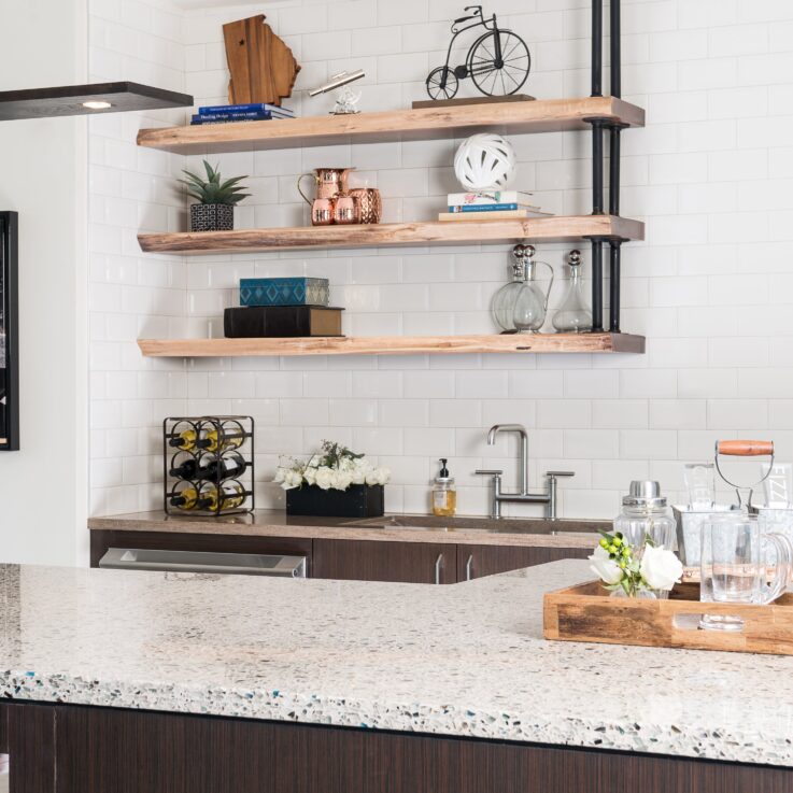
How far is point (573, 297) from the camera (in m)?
4.652
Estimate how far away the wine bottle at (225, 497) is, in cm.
500.0
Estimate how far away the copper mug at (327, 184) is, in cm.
485.5
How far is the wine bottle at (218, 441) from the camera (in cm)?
493.0
